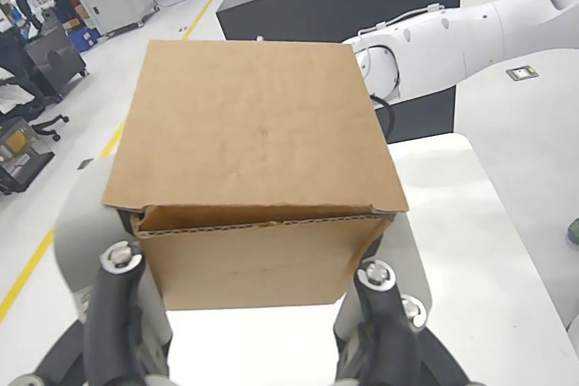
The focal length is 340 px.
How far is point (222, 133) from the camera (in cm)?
10.5
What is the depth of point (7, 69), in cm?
313.5
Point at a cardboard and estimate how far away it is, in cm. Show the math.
Pixel: (256, 180)
Opposite edges: (110, 175), (396, 175)
Size in pixels = 396 - 110 = 286 px
Real size ≈ 8.3 cm
Distance from the camera = focal length × real size / size in pixels = 340 × 8.3 / 286 = 9.9 cm
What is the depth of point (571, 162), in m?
1.273
